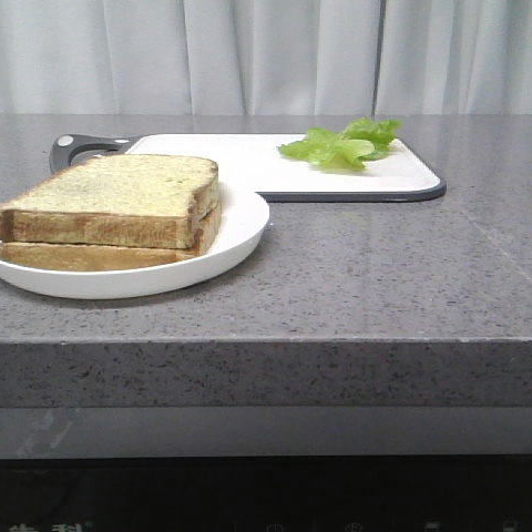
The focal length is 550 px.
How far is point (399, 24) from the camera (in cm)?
79.2
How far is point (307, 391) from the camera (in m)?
0.269
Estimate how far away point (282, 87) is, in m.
0.837
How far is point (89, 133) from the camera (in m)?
0.872
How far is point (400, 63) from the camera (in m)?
0.814
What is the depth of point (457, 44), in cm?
83.6
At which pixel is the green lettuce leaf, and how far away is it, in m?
(365, 136), 0.553 m
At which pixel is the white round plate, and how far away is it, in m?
(244, 217), 0.398 m
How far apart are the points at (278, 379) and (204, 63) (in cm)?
65.5
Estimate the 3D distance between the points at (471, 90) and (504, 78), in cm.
6.6
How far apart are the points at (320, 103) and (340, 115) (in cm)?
3.6
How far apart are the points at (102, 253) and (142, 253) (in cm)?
2.2
